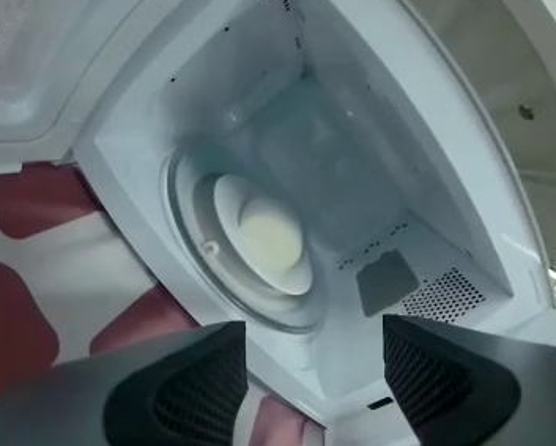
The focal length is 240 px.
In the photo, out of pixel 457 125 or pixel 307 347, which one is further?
pixel 307 347

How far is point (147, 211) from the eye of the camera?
0.16m

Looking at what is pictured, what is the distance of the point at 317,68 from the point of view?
0.887 feet

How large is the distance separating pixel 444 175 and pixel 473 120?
0.04 meters

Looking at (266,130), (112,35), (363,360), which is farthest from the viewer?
(266,130)

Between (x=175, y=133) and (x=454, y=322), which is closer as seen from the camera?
(x=454, y=322)

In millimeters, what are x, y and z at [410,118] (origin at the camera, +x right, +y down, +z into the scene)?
(77, -61, 117)

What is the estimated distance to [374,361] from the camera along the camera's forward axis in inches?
7.11

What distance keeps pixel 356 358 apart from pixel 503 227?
16.2cm

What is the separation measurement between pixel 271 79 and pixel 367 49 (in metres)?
0.23

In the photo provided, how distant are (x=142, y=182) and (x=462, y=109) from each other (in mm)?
219

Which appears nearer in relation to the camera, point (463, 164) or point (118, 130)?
point (463, 164)

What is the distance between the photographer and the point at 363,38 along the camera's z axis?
0.325 feet

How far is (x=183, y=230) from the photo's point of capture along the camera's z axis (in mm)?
175

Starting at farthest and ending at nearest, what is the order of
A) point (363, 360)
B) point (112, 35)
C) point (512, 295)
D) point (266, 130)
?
1. point (266, 130)
2. point (363, 360)
3. point (512, 295)
4. point (112, 35)

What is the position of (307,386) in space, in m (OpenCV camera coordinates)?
(0.022, 0.139, 0.181)

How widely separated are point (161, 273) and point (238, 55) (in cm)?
20.8

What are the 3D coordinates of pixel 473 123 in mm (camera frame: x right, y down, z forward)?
(106, -53, 97)

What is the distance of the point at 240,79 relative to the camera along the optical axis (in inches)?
10.15

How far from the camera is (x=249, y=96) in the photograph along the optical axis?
310mm

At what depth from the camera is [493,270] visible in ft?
0.44

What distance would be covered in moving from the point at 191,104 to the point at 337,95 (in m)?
0.20

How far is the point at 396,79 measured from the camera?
10.2 centimetres
